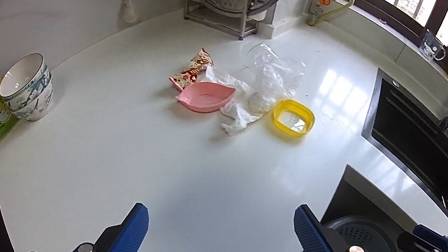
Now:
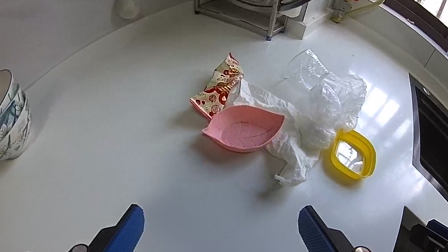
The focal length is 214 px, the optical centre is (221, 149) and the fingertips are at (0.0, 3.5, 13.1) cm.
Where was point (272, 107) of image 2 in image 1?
[229, 84]
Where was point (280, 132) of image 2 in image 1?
[231, 99]
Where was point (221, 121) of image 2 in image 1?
[190, 92]
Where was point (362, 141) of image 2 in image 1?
[304, 110]
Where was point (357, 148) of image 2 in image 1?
[299, 116]
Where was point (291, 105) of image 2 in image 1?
[245, 84]
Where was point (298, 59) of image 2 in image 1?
[254, 50]
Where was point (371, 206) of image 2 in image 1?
[310, 158]
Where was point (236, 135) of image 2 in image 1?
[199, 102]
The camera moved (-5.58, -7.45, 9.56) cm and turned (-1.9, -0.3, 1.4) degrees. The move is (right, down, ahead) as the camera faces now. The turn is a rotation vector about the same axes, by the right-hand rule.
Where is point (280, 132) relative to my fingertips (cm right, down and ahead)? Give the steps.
Match in image 1: (231, 99)
Lens distortion: small
Corrected for the turn = (231, 99) rotated by (1.9, 0.3, -1.4) degrees = (231, 91)
Disparity in x = 231 − 280 = -49 px
Pixels from centre = 231 − 221 = 10 px
Depth = (focal length × move right − pixels from centre × move ahead) / disparity = (214 × (-5.58) − 10 × 9.56) / (-49) = (-1194.12 − 95.6) / (-49) = -1289.72 / (-49) = 26.3 cm
Right of the camera ≈ 7.5 cm
Down from the camera ≈ -2.1 cm
From the fingertips = (right, down, depth) − fingertips = (7.5, -2.1, 26.3) − (0.0, 3.5, 13.1) = (7.5, -5.6, 13.2) cm
Between the fingers? no
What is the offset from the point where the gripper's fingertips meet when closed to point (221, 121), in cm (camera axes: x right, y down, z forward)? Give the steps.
Match in image 1: (190, 92)
Lens distortion: small
Corrected for the turn = (190, 92) rotated by (1.9, 0.3, -1.4) degrees = (189, 85)
Disparity in y = 85 − 121 = -36 px
Pixels from centre = 85 − 149 = -64 px
Depth = (focal length × move down − pixels from centre × move ahead) / disparity = (214 × (-7.45) − (-64) × 9.56) / (-36) = (-1594.3 − (-611.84)) / (-36) = -982.46 / (-36) = 27.3 cm
Right of the camera = (x − centre x) × depth / focal length = (221 − 221) × 27.3 / 214 = 0.0 cm
Down from the camera = (y − centre y) × depth / focal length = (121 − 149) × 27.3 / 214 = -3.6 cm
From the fingertips = (right, down, depth) − fingertips = (0.0, -3.6, 27.3) − (0.0, 3.5, 13.1) = (0.0, -7.1, 14.2) cm
Between the fingers? no
